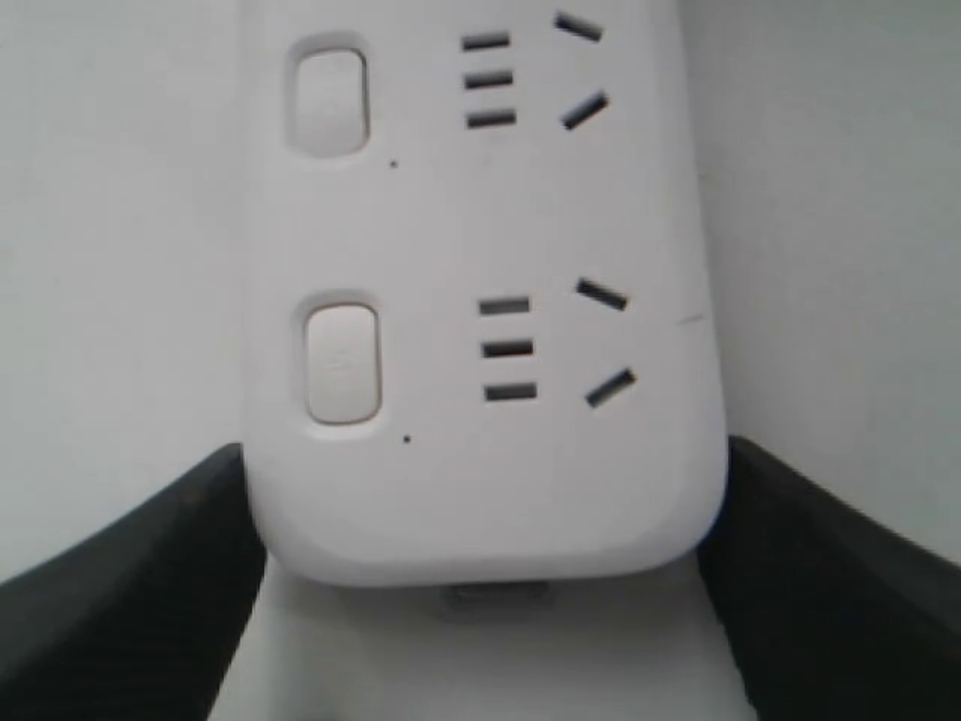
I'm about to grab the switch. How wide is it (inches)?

Around 0.4 inches, I'd say.

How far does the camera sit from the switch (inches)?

The camera is 4.1 inches from the switch.

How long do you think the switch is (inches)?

Somewhere around 0.7 inches.

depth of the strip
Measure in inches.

Approximately 4.2 inches.

